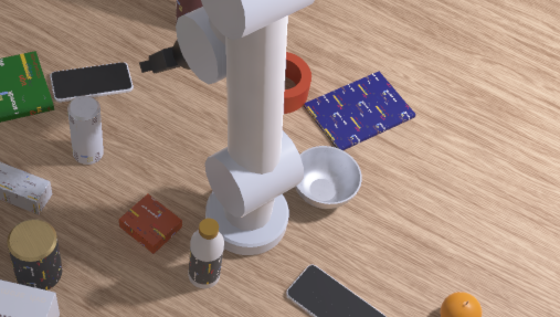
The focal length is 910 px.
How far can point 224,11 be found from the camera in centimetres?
115.4

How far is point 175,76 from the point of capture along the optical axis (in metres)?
1.736

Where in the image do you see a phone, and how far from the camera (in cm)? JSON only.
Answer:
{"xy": [337, 307], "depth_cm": 148.5}

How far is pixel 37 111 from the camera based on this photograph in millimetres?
1641

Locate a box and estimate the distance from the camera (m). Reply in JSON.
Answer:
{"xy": [6, 314], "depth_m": 1.337}

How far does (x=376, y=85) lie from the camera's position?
1.770m

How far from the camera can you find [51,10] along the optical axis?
1797 mm

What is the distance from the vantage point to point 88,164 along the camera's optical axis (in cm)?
159.2

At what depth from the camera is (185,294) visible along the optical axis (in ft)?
4.841

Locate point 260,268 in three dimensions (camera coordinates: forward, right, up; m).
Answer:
(1.519, -0.033, -0.184)

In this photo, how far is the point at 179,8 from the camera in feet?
5.775

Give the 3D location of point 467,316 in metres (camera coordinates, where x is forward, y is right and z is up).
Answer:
(1.449, 0.297, -0.250)
